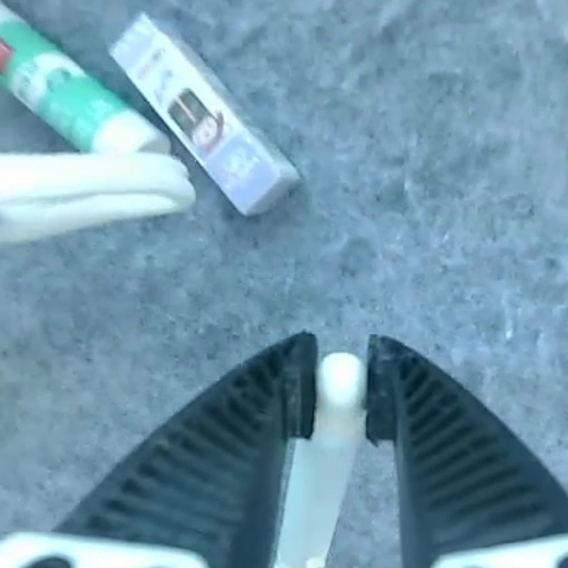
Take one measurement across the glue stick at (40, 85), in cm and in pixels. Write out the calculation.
Physical span ≈ 1.9 cm
Edges: (24, 105), (65, 55)
Span in the image = √((65 - 24)² + (105 - 55)²) = 65 px
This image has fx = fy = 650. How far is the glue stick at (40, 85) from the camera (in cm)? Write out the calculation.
Distance = focal length × physical span / span in the image = 650 × 1.9 / 65 = 19.0 cm
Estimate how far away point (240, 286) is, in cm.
19.6
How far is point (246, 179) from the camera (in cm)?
17.7
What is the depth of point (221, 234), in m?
0.196
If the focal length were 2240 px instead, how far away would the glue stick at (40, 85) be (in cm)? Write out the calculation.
Distance = focal length × physical span / span in the image = 2240 × 1.9 / 65 = 65.5 cm
